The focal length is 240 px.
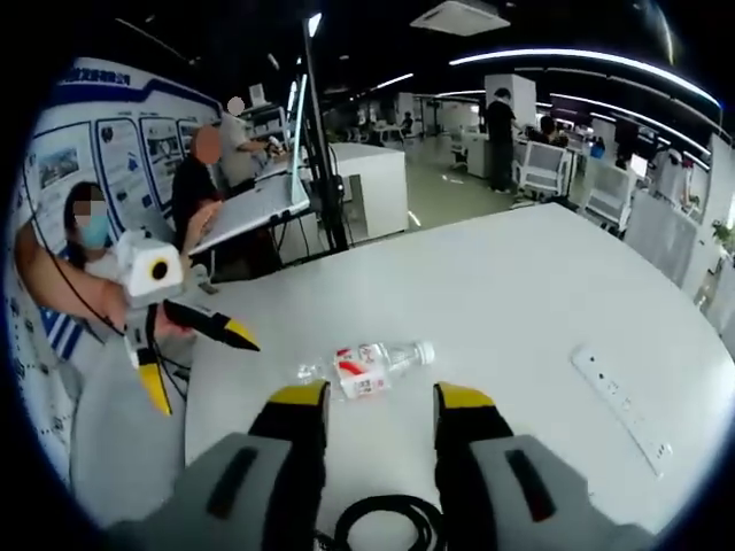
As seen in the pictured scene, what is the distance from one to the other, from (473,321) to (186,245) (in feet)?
1.886

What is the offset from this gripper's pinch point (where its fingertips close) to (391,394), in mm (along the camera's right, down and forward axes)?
(5, 88, 147)

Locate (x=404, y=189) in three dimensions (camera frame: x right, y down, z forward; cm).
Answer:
(22.5, -74.8, 192.7)

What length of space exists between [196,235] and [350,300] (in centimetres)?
36.2

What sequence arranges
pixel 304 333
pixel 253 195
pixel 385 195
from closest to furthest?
pixel 304 333, pixel 253 195, pixel 385 195

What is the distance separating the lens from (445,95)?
4.141 m

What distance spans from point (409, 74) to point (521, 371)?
19.474 ft

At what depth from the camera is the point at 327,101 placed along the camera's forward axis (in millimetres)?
4315

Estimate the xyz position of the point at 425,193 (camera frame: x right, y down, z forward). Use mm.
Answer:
(651, -1172, 3126)

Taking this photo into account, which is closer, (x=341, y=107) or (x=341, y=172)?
(x=341, y=172)

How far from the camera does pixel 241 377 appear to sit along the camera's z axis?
302mm

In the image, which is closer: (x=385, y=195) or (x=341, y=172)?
(x=341, y=172)

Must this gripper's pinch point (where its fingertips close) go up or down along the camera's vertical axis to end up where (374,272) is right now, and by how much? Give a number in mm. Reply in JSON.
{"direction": "up", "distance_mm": 67}

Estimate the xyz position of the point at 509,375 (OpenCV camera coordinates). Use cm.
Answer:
(17.3, 12.9, 26.6)

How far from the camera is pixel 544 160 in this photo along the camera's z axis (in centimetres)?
181.1

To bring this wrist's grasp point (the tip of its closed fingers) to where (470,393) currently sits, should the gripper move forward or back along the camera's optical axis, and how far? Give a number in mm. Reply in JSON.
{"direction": "back", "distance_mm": 28}

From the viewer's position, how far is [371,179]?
5.879ft

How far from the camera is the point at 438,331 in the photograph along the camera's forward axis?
0.345 meters

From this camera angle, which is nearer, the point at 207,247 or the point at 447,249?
the point at 207,247

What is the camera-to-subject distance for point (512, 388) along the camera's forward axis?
0.250 meters

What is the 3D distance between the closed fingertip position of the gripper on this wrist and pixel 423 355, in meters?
0.157

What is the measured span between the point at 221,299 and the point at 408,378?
1.434 feet

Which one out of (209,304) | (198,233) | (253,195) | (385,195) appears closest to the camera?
(198,233)

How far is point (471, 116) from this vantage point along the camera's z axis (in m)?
4.174

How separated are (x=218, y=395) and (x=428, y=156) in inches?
206.22

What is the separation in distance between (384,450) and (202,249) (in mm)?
447

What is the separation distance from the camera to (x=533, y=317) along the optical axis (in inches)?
13.24
